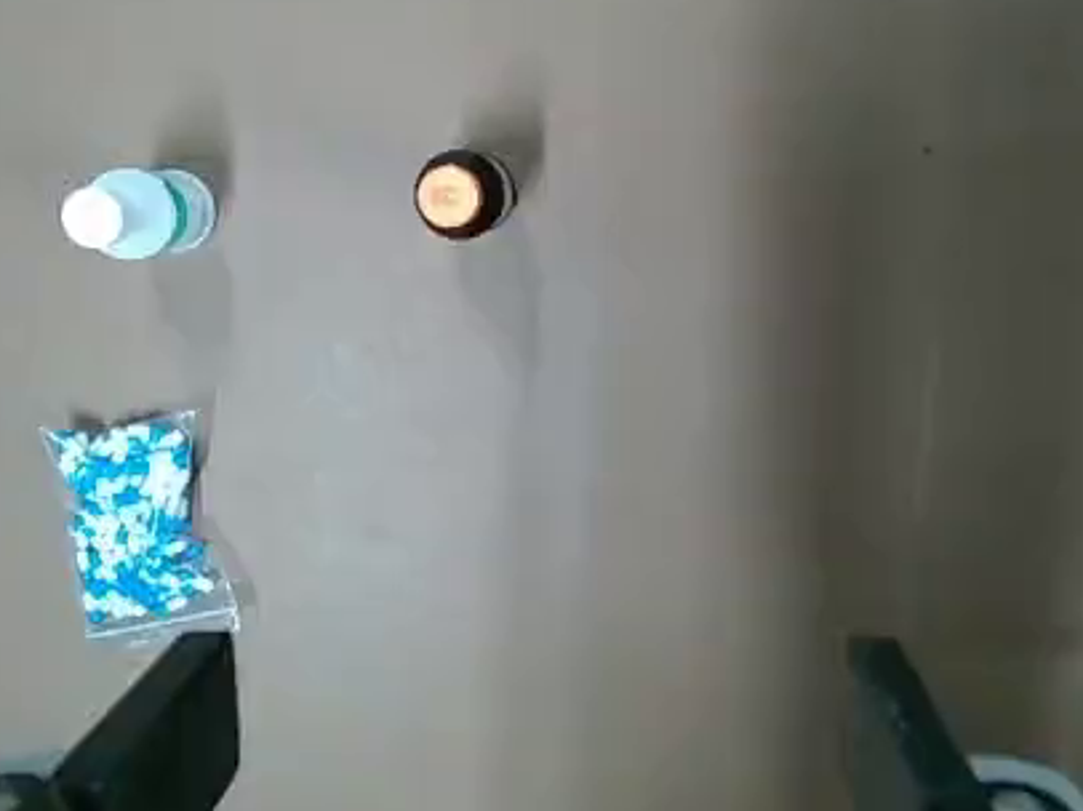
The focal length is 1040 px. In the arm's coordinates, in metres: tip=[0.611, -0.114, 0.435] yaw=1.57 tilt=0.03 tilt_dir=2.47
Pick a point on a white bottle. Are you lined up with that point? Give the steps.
White bottle: at (132, 214)
Going straight down, the gripper lands at: (588, 323)
Offset right in the image ≈ -0.220 m
Offset up in the image ≈ 0.064 m
Image right, in the arm's axes = (cos(yaw), sin(yaw)) = (cos(1.57), sin(1.57)) = (0.001, 1.000)
Image up, in the arm's axes = (-sin(yaw), cos(yaw)) = (-1.000, 0.001)
Move = offset right · image right + offset up · image up = -0.220 · (0.001, 1.000) + 0.064 · (-1.000, 0.001) = (-0.064, -0.220) m
Target = tip + move = (0.611, -0.114) + (-0.064, -0.220) = (0.547, -0.334) m
Distance to move = √((-0.064)² + (-0.220)²) = 0.229 m
Lined up (within 0.02 m)? 0.229 ≥ 0.02, so no
